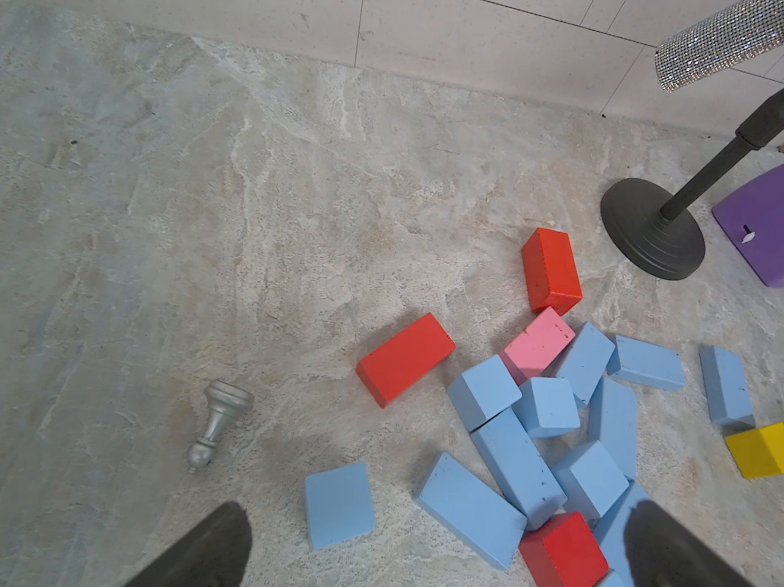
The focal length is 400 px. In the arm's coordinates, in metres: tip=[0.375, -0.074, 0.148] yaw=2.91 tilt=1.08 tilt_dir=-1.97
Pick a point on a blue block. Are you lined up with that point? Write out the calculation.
Blue block: pixel (461, 502)
Where the gripper would land, going straight down: (360, 544)
Offset right in the image ~ 0.050 m
Offset up in the image ~ 0.018 m
Image right, in the arm's axes = (cos(yaw), sin(yaw)) = (cos(2.91), sin(2.91)) = (-0.973, 0.230)
Image up, in the arm's axes = (-sin(yaw), cos(yaw)) = (-0.230, -0.973)
Move = offset right * image right + offset up * image up = 0.050 * (-0.973, 0.230) + 0.018 * (-0.230, -0.973) = (-0.053, -0.006) m
Target = tip + move = (0.375, -0.074) + (-0.053, -0.006) = (0.322, -0.080) m
Length of the move = sqrt((-0.053)**2 + (-0.006)**2) = 0.053 m
Lined up (within 0.02 m)? 0.053 >= 0.02, so no
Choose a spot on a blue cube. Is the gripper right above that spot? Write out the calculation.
Blue cube: pixel (339, 497)
Where the gripper would land, going straight down: (360, 544)
Offset right in the image ~ -0.015 m
Offset up in the image ~ 0.016 m
Image right, in the arm's axes = (cos(yaw), sin(yaw)) = (cos(2.91), sin(2.91)) = (-0.973, 0.230)
Image up, in the arm's axes = (-sin(yaw), cos(yaw)) = (-0.230, -0.973)
Move = offset right * image right + offset up * image up = -0.015 * (-0.973, 0.230) + 0.016 * (-0.230, -0.973) = (0.011, -0.019) m
Target = tip + move = (0.375, -0.074) + (0.011, -0.019) = (0.386, -0.093) m
Length of the move = sqrt(0.011**2 + (-0.019)**2) = 0.022 m
Lined up (within 0.02 m)? 0.022 >= 0.02, so no
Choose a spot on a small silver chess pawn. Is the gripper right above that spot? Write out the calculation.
Small silver chess pawn: pixel (229, 401)
Where the gripper would land, going straight down: (360, 544)
Offset right in the image ~ -0.073 m
Offset up in the image ~ 0.055 m
Image right, in the arm's axes = (cos(yaw), sin(yaw)) = (cos(2.91), sin(2.91)) = (-0.973, 0.230)
Image up, in the arm's axes = (-sin(yaw), cos(yaw)) = (-0.230, -0.973)
Move = offset right * image right + offset up * image up = -0.073 * (-0.973, 0.230) + 0.055 * (-0.230, -0.973) = (0.058, -0.070) m
Target = tip + move = (0.375, -0.074) + (0.058, -0.070) = (0.433, -0.144) m
Length of the move = sqrt(0.058**2 + (-0.070)**2) = 0.091 m
Lined up (within 0.02 m)? 0.091 >= 0.02, so no
